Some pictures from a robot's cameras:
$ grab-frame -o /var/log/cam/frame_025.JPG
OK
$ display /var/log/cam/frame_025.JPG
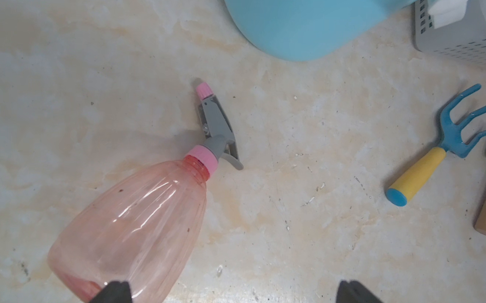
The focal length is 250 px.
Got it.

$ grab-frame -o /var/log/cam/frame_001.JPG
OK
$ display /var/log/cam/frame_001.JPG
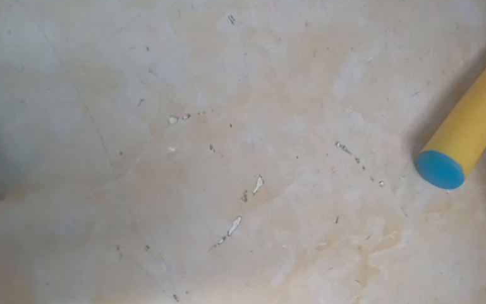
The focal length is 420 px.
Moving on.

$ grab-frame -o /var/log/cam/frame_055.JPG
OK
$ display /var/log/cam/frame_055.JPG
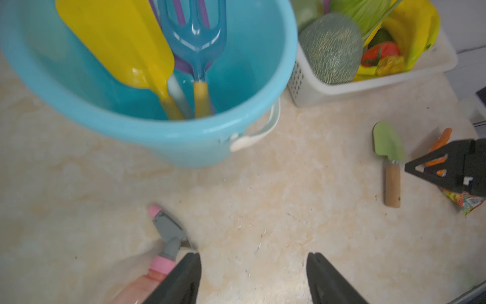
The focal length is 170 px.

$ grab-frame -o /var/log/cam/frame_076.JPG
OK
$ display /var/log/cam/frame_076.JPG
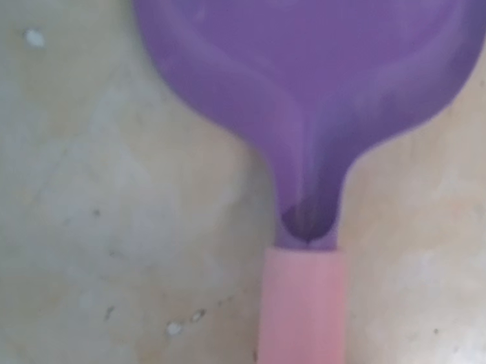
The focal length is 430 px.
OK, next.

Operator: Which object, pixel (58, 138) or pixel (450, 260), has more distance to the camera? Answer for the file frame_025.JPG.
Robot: Pixel (450, 260).
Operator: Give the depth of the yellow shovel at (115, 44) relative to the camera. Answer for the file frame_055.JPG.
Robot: ~15.8cm.
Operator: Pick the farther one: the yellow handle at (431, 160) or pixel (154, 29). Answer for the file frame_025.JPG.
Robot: The yellow handle at (431, 160).
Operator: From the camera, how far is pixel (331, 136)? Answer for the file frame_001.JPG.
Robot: ~21.3cm.
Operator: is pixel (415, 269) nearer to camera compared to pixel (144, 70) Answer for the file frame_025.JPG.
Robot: No.
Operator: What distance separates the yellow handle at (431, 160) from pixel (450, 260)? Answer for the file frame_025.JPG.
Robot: ~13.3cm.
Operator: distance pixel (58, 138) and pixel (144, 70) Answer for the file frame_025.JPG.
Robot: ~9.9cm.
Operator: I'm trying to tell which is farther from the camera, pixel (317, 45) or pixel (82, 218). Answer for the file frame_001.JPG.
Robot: Pixel (317, 45).
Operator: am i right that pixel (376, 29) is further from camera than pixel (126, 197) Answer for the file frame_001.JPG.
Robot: Yes.
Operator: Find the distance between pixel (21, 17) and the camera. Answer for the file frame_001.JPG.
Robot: ~16.6cm.
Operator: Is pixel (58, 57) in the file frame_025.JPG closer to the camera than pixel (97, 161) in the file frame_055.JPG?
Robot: Yes.
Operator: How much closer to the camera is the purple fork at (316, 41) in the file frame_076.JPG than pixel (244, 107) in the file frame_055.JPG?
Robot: 3.1cm.
